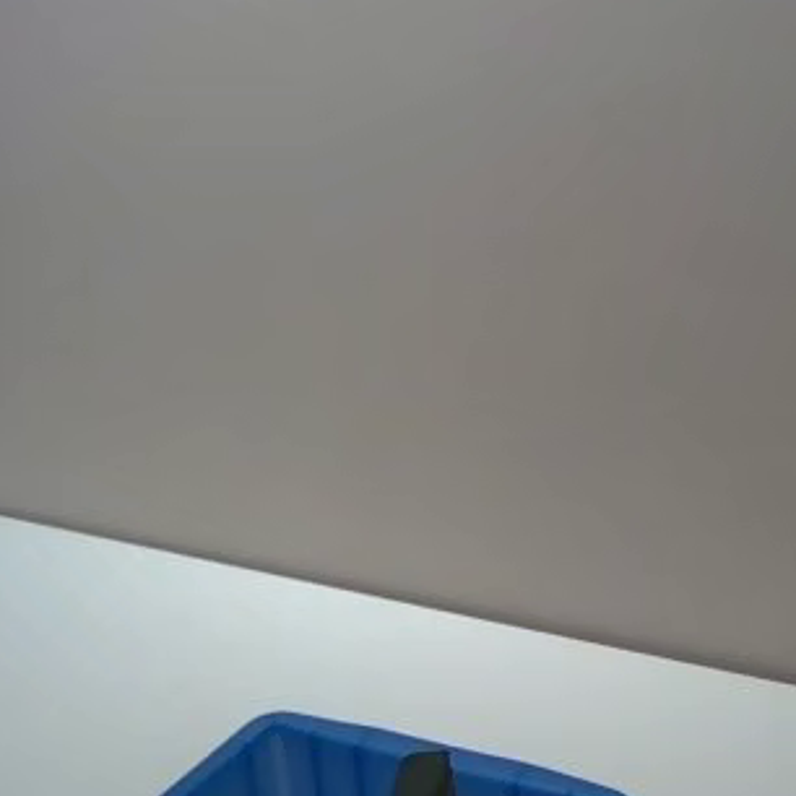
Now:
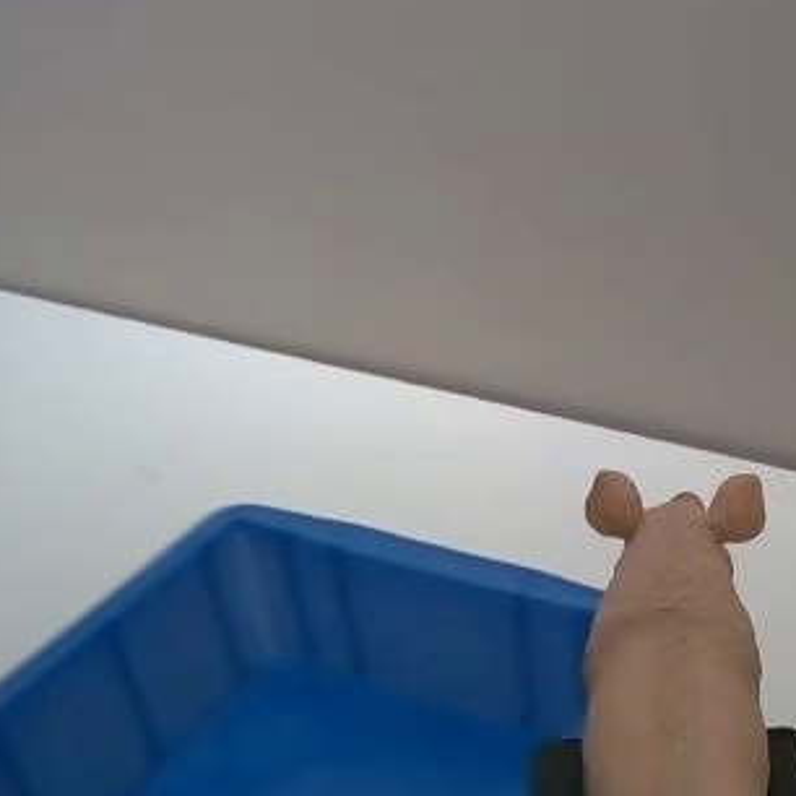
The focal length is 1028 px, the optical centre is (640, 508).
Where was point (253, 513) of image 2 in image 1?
[287, 719]
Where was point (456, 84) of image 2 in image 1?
[459, 356]
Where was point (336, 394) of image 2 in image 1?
[347, 612]
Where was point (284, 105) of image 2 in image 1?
[313, 370]
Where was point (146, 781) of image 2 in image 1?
out of view
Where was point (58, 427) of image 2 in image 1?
[99, 646]
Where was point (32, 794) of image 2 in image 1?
out of view
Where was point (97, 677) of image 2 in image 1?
out of view
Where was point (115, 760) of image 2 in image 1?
out of view
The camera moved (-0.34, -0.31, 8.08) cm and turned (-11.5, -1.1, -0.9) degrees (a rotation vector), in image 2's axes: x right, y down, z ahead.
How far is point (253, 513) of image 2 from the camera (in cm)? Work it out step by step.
Match in image 1: (287, 719)
Lens distortion: small
With the camera's turn undone = (287, 719) rotated by (11.5, 1.1, 0.9) degrees = (314, 504)
Shift in x = 314 - 253 = 61 px
Pixels from centre = 314 - 640 = -326 px
Depth = (focal length * move right - pixels from centre * move ahead) / shift = (1028 * (-0.34) - (-326) * 8.08) / 61 = (-349.52 - (-2634.08)) / 61 = 2284.56 / 61 = 37.5 cm
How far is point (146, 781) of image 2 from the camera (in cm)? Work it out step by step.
Match in image 1: out of view, so can't triangulate
Depth ≈ 35.7 cm
